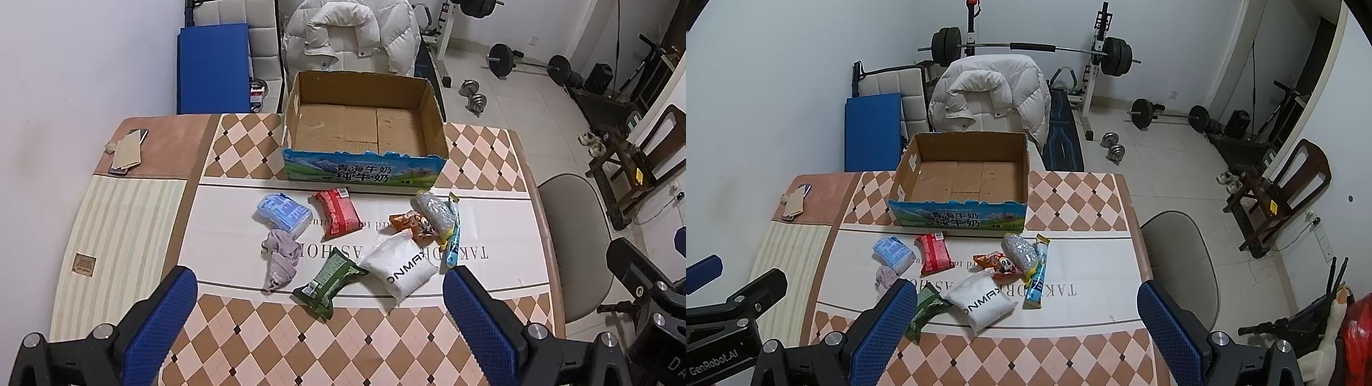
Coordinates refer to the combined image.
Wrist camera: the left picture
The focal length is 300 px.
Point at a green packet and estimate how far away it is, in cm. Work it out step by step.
Pixel: (329, 280)
Edges: (308, 308), (349, 259)
Size in the image = sqrt((349 - 308)^2 + (308 - 259)^2) = 64 px
True size ≈ 11.0 cm
Depth = focal length * true size / size in the image = 300 * 11.0 / 64 = 51.6 cm
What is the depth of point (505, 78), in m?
2.004
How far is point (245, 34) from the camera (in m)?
1.047
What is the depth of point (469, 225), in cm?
56.8
